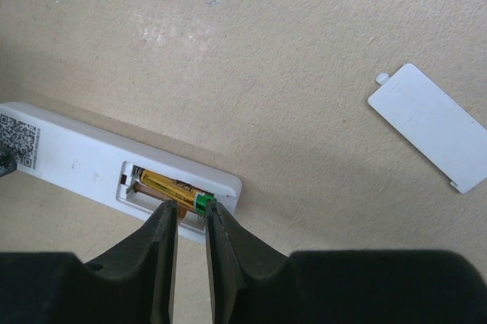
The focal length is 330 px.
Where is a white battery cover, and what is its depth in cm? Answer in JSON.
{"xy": [439, 126], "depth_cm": 14.4}
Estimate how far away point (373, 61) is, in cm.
14.9
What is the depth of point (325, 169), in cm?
16.4
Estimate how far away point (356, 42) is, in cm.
14.9
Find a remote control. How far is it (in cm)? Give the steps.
Position in the image: (74, 158)
Edges: (99, 202), (122, 136)
Span in pixels = sqrt((122 - 99)**2 + (202 - 136)**2) = 70 px
Physical span ~ 3.8 cm
Distance = focal length * physical span / span in pixels = 330 * 3.8 / 70 = 17.9 cm
